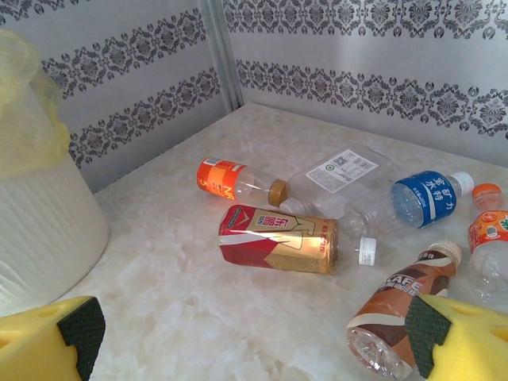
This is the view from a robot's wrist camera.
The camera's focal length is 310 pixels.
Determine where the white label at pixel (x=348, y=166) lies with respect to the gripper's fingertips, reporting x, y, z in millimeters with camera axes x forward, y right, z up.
(351, 133, 75)
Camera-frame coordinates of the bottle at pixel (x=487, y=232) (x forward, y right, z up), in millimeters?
(313, 237, -39)
